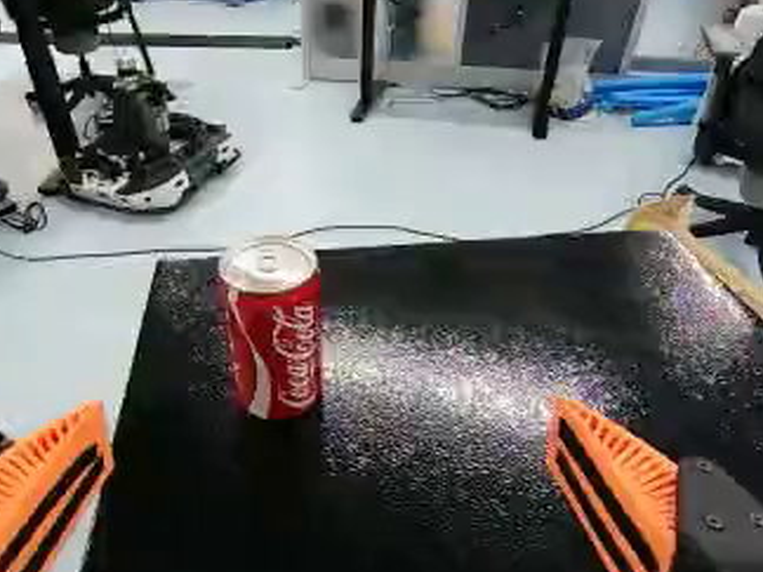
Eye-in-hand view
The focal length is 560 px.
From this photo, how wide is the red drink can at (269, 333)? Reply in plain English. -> The red drink can at (269, 333) is roughly 0.054 m across.
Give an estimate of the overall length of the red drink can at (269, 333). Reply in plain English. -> The overall length of the red drink can at (269, 333) works out to 0.112 m.
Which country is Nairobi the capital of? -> Kenya
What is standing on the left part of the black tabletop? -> It is a Coca-Cola can.
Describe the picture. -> A red and white soda can stands on a shiny black surface between two orange gripper fingers, with equipment and cables on the pale floor behind it.
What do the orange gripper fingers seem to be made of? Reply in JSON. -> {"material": "plastic"}
